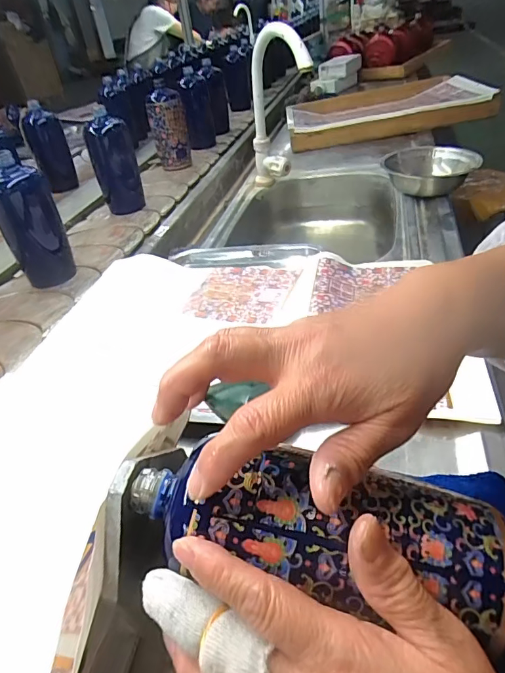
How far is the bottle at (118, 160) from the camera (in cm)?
86.9
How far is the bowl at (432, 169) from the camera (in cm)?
76.5
